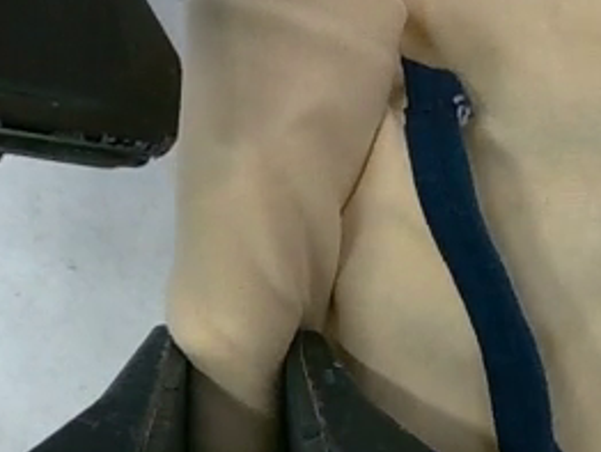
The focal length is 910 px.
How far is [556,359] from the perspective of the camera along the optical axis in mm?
128

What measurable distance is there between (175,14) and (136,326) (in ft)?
0.20

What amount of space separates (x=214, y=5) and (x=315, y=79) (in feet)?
0.06

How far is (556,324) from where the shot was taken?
0.13 m

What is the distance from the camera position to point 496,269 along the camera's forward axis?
0.13 meters

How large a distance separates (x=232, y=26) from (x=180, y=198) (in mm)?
27

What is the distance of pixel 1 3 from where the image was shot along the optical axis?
8.8 centimetres

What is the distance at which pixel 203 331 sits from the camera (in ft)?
0.42

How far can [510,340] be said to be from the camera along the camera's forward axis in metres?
0.13

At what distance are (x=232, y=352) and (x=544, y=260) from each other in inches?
1.79

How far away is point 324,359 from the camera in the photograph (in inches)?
4.96

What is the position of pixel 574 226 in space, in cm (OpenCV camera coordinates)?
(3.7, 0.0, 12.7)

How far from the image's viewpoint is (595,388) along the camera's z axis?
12.5 centimetres

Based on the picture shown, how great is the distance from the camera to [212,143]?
0.438ft

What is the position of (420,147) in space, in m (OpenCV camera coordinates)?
(0.018, -0.012, 0.137)

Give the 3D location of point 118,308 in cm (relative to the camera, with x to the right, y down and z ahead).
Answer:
(-3.6, 1.6, 17.6)
